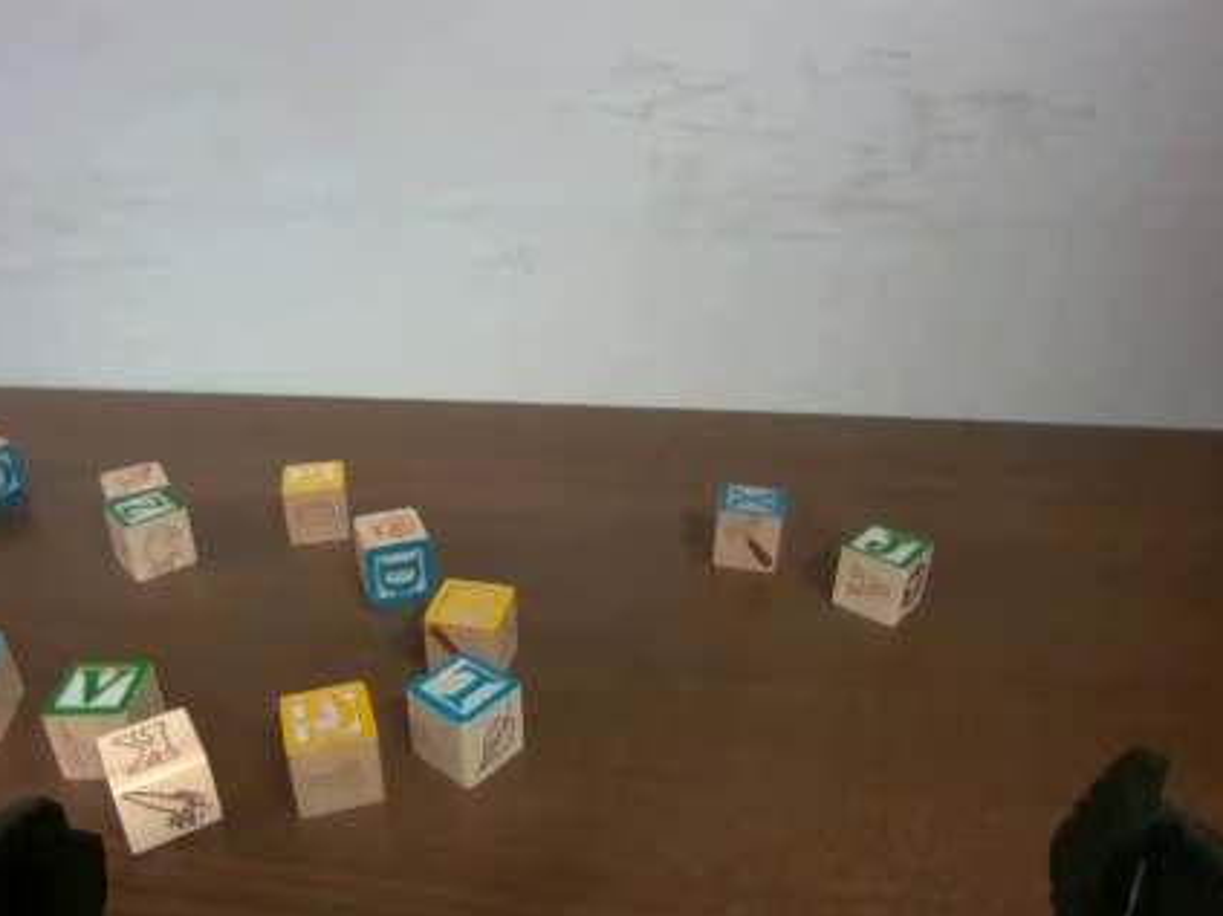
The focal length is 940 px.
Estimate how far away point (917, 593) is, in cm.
42.9
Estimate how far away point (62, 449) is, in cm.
59.1
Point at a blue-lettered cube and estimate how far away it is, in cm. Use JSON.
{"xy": [466, 694], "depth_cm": 33.2}
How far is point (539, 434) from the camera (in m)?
0.600
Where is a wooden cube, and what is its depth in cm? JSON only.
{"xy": [331, 735], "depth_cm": 31.3}
